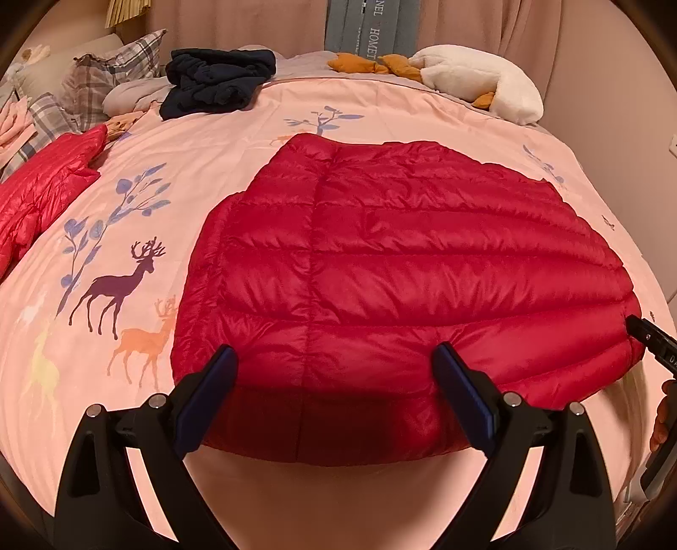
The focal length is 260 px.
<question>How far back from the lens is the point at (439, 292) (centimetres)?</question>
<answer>11.5 centimetres</answer>
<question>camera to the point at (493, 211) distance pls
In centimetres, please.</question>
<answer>14.4 centimetres</answer>
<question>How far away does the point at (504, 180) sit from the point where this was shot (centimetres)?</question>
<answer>19.9 centimetres</answer>
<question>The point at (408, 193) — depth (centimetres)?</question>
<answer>15.2 centimetres</answer>
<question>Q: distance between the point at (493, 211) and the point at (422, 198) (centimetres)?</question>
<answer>5.1 centimetres</answer>
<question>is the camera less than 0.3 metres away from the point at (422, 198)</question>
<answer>yes</answer>
